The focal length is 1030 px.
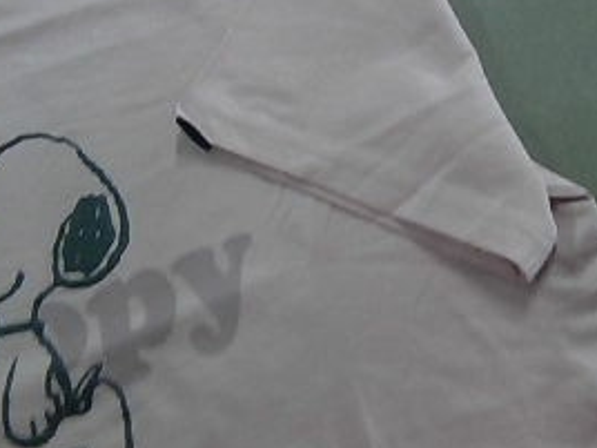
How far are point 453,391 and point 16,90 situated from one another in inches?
9.59

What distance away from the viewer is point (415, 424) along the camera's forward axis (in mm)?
408

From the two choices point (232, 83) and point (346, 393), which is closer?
point (346, 393)

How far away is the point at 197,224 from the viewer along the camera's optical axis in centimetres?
45.2

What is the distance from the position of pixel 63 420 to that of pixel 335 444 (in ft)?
0.369

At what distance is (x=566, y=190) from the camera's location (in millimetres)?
421

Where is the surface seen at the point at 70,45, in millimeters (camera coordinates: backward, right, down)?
(-491, -107, -84)

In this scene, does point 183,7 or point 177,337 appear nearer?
point 177,337

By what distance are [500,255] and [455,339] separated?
39 mm

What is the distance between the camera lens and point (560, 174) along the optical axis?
0.427 m

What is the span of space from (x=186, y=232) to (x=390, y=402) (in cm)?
11.5

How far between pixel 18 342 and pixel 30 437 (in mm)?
40

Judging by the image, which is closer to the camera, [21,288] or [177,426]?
[177,426]

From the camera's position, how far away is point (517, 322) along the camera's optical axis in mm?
411

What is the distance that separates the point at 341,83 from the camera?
0.457 meters

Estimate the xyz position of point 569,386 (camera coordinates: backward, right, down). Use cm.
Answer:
(-39.7, 10.5, 6.3)

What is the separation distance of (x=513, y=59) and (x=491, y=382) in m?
0.142

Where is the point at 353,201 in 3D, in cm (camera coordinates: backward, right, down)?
(-44.0, 2.3, -1.0)

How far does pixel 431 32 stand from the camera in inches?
17.98

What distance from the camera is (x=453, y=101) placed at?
441 millimetres

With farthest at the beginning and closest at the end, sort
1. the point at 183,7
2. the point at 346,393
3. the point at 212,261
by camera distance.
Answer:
the point at 183,7 → the point at 212,261 → the point at 346,393

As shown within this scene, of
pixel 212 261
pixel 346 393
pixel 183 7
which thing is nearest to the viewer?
pixel 346 393

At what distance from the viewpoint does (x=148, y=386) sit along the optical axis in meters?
0.434
